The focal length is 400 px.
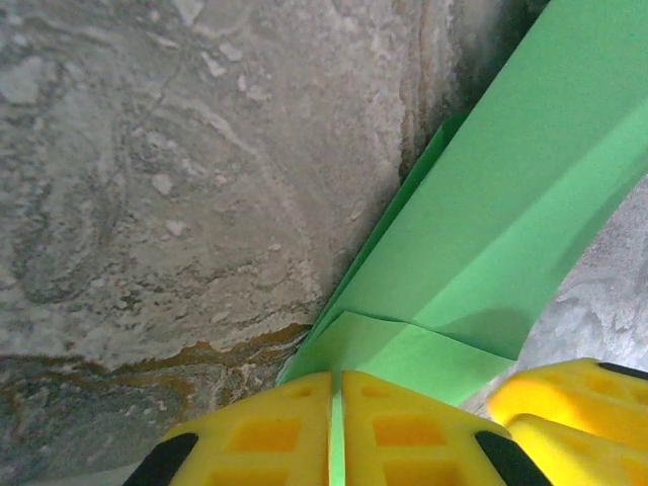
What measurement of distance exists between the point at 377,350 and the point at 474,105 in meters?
0.060

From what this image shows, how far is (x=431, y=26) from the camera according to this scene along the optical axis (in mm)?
67

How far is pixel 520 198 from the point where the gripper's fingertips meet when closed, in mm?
70

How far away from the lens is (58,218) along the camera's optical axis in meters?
0.050

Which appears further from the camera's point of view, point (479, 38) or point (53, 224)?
point (479, 38)

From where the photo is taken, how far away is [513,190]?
0.335 ft

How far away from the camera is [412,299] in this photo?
0.098 meters

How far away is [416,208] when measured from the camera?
0.084 metres

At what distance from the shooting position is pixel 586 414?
0.110 meters

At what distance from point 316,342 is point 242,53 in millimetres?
56

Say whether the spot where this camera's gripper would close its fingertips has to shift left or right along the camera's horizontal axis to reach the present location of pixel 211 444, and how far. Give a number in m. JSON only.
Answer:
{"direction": "left", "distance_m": 0.019}

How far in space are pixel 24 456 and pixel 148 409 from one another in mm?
18

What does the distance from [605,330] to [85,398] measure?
9.22 inches

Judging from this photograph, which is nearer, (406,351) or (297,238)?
(297,238)

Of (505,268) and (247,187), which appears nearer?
(247,187)

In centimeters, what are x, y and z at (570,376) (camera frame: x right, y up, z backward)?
(7.3, -4.0, -11.9)

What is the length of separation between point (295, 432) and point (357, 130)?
0.177ft

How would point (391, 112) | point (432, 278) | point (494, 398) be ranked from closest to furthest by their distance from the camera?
point (391, 112)
point (432, 278)
point (494, 398)

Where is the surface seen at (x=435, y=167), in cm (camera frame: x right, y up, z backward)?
(2.2, 1.6, -8.2)

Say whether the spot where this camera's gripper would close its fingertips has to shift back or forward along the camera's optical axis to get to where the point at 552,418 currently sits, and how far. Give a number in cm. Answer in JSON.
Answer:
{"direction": "forward", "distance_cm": 2.1}

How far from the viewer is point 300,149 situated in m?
0.064

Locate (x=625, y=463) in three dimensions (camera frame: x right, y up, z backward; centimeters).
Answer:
(6.7, -5.0, -8.9)

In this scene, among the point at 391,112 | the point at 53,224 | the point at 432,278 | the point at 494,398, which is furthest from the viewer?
the point at 494,398

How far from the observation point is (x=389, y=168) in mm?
76

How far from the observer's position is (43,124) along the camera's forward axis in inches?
1.76

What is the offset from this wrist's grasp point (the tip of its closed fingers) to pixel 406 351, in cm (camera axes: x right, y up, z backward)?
(1.9, 0.6, -1.3)
